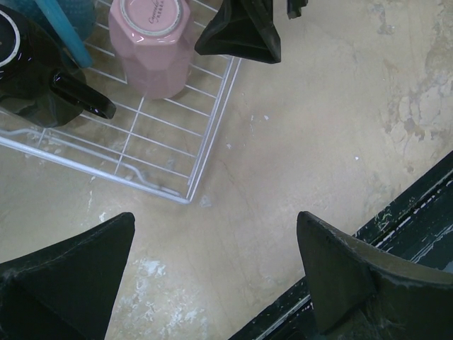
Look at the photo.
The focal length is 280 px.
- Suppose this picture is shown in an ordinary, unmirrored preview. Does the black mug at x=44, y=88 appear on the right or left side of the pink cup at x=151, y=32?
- left
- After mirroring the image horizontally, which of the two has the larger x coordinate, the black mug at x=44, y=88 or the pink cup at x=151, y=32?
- the black mug
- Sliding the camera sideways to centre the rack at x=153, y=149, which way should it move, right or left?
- left
